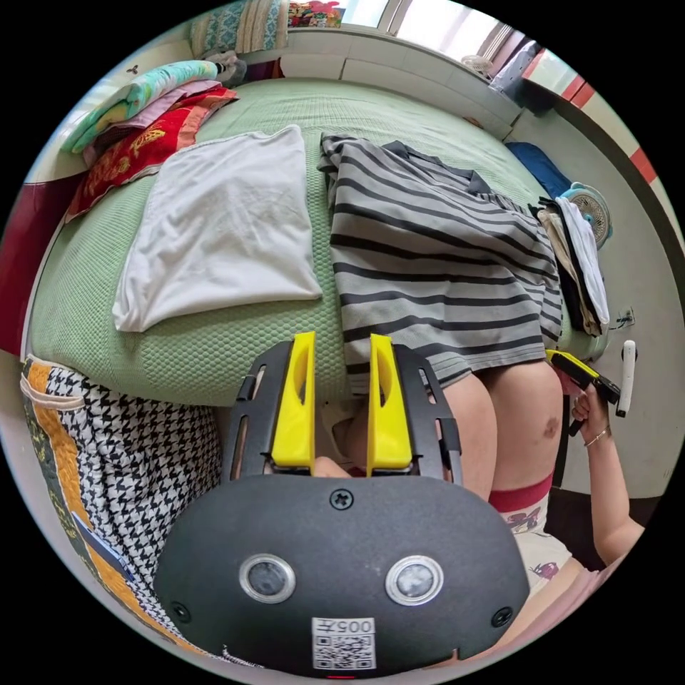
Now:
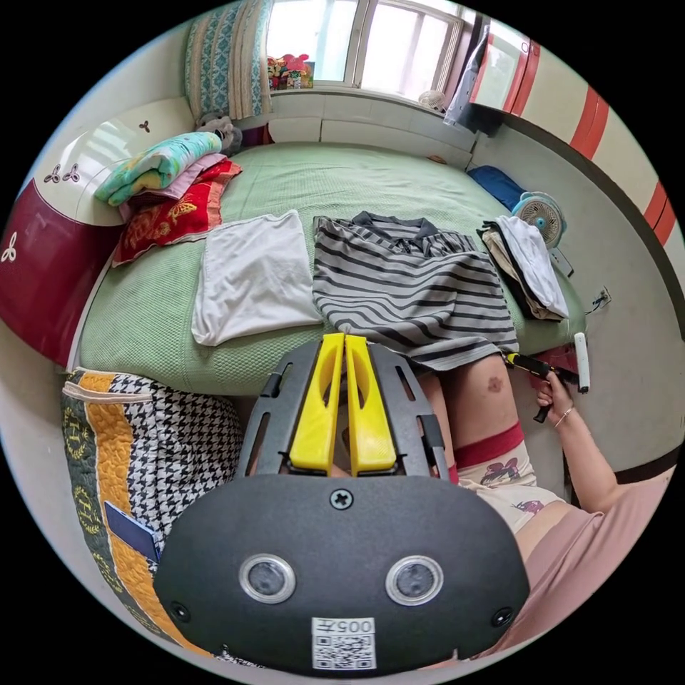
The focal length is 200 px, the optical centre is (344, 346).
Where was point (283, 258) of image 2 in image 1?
[264, 182]
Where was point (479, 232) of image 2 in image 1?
[533, 209]
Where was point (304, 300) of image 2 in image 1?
[290, 253]
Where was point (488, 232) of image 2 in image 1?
[545, 211]
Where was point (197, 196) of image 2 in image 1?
[170, 122]
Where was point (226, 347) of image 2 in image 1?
[157, 334]
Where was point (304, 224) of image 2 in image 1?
[307, 143]
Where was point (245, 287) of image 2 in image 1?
[194, 230]
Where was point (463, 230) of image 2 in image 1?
[515, 199]
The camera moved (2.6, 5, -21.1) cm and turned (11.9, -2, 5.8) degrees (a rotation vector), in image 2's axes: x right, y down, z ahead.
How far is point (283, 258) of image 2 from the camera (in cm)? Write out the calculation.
In image 1: (264, 182)
Lens distortion: too large to triangulate
Estimated depth ≈ 49.0 cm
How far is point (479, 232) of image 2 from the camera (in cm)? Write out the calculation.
In image 1: (533, 209)
Lens distortion: too large to triangulate
Estimated depth ≈ 70.3 cm
